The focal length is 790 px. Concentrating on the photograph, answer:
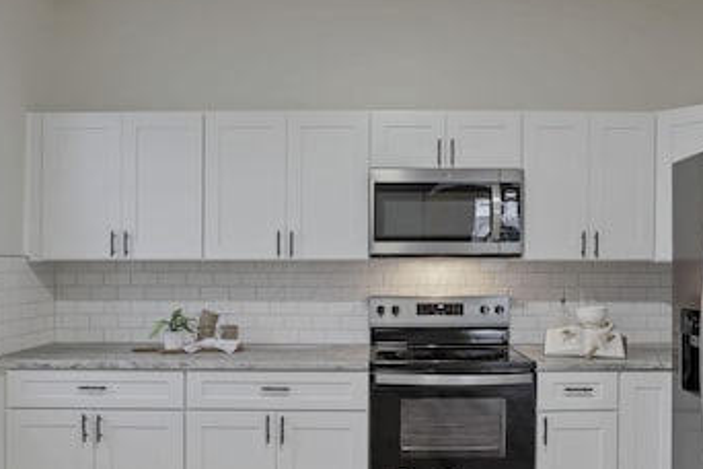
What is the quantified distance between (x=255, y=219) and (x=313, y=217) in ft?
0.92

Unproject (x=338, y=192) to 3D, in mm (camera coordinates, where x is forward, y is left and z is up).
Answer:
(3865, 62, 200)

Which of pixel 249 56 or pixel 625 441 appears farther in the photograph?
pixel 249 56

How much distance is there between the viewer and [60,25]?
14.1ft

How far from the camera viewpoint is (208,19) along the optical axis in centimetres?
424

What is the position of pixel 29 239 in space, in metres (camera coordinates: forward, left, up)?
(3.91, 1.56, -0.03)

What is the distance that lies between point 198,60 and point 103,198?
89cm

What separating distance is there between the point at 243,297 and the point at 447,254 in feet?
3.72

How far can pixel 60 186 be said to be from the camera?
3.94 meters

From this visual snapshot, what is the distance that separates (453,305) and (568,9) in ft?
5.45

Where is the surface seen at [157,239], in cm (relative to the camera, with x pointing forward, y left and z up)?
(390, 94, -3)

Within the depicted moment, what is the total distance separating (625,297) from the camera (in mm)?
4102

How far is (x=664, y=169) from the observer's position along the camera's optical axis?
376 centimetres

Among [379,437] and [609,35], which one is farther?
[609,35]

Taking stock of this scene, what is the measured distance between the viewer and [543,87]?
416cm

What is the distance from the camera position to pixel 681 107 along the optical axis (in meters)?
4.04

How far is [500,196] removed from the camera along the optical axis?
377 cm

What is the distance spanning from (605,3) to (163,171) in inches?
95.9

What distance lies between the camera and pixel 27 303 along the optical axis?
12.9 ft

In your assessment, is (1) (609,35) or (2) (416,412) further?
(1) (609,35)

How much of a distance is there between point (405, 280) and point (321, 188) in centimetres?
69
